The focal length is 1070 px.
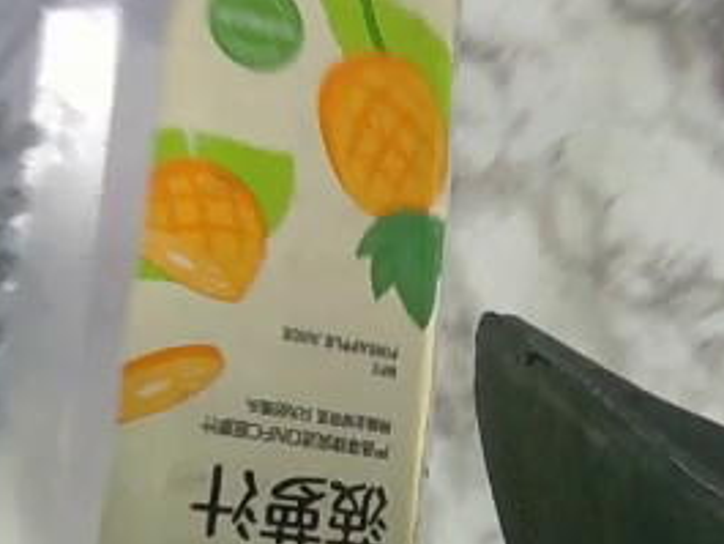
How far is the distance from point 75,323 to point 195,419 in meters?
0.022

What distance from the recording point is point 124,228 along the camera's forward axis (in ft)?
0.511

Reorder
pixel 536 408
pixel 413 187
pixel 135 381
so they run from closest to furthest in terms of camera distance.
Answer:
pixel 536 408, pixel 135 381, pixel 413 187

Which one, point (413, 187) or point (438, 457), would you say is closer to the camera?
point (413, 187)

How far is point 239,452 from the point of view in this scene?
0.158 metres

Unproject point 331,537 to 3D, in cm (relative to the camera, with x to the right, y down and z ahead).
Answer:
(-0.5, 3.9, 16.4)

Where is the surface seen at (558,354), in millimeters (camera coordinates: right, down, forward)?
(22, 9, 128)

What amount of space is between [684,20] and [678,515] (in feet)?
1.858

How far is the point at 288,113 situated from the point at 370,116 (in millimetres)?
15

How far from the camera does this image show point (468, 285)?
667mm

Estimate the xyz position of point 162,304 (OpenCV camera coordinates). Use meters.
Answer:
(-0.029, 0.005, 0.156)

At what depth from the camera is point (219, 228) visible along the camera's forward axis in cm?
16.1

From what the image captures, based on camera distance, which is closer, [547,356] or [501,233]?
[547,356]

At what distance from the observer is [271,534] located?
0.159 metres

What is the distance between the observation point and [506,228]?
2.158 feet

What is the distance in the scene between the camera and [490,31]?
0.705 metres

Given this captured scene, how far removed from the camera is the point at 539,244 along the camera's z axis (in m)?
0.640

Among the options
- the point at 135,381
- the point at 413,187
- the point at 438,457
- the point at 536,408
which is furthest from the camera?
the point at 438,457

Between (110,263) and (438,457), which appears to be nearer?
(110,263)

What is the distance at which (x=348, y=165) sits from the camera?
0.173m

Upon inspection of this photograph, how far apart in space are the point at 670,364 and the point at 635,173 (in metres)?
0.108

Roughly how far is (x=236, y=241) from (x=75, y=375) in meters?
0.031

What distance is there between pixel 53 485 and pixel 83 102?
5.7 cm
